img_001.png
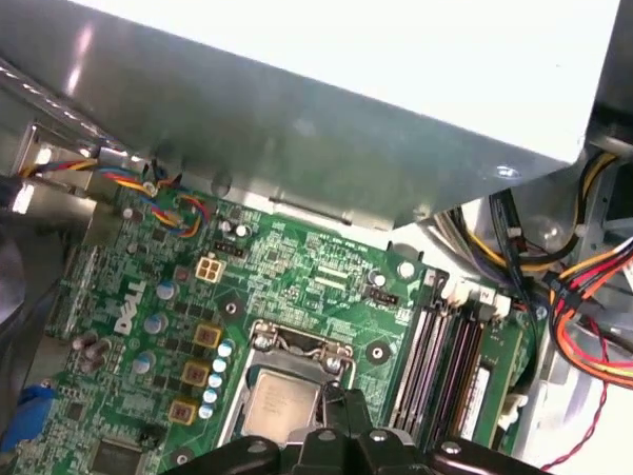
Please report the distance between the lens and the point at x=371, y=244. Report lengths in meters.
0.219 meters, roughly.
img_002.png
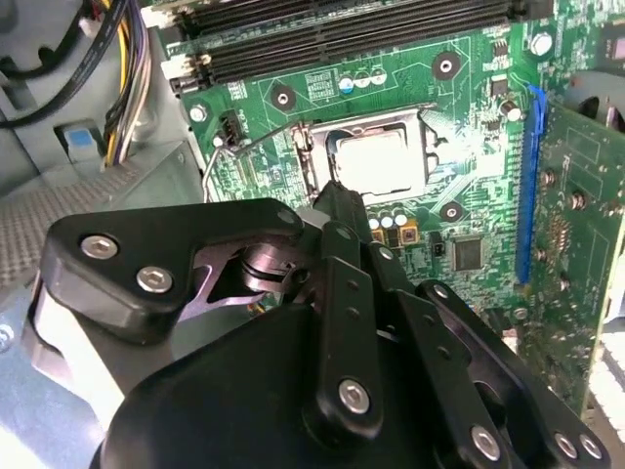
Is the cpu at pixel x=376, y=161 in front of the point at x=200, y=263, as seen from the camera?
no
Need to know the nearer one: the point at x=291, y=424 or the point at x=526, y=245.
That would be the point at x=291, y=424.
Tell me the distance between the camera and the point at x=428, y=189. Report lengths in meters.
That's 0.204 meters.
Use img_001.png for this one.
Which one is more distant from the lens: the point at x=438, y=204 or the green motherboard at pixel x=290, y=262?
The green motherboard at pixel x=290, y=262, by depth.
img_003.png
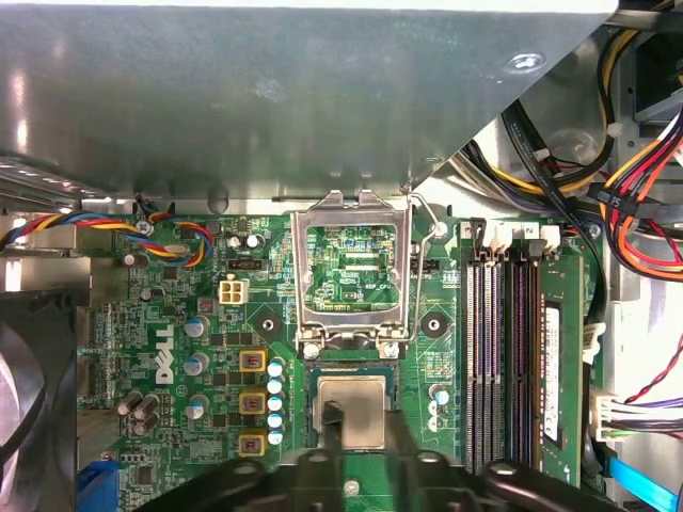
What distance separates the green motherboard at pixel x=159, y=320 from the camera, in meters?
The depth is 0.191 meters.
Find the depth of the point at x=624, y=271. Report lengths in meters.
The camera is 0.203 meters from the point at x=624, y=271.
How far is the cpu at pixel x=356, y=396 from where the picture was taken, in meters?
0.187 meters.
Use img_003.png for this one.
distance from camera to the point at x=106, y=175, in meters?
Looks like 0.149 meters.
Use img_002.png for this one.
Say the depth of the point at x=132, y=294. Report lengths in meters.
Close to 0.067 meters.
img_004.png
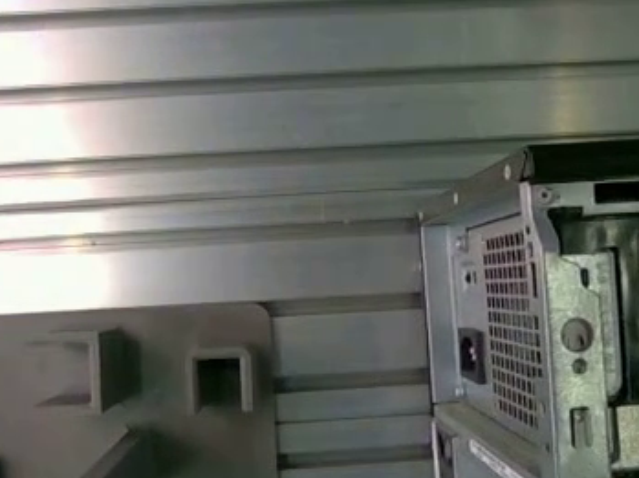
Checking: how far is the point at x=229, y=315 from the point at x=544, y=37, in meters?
The distance is about 0.226 meters.
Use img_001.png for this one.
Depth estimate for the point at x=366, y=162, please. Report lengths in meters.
Depth: 0.106 meters.
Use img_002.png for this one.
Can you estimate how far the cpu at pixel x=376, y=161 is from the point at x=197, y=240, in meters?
About 0.125 meters, straight-line.
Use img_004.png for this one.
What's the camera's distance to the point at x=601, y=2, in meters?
I'd say 0.402 meters.
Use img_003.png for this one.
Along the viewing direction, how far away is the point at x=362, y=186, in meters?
About 0.172 meters from the camera.
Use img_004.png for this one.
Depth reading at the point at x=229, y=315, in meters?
Somewhere near 0.372 meters.
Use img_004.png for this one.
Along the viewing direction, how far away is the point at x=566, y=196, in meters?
That's 0.219 meters.
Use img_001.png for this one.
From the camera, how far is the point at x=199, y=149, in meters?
About 0.153 meters from the camera.
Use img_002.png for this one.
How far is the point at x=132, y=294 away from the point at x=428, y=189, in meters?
That's roughly 0.168 meters.
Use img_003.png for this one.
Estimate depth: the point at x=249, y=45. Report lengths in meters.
0.061 meters.
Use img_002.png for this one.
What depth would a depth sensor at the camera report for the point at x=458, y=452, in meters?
I'd estimate 0.062 meters.
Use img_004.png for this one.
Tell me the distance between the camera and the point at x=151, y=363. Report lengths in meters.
0.367 meters.
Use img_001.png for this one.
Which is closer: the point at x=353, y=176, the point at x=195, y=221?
It looks like the point at x=353, y=176 is nearer.
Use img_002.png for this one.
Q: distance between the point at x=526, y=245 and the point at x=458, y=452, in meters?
0.171 meters
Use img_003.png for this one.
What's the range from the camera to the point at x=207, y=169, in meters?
Estimated at 0.141 meters.
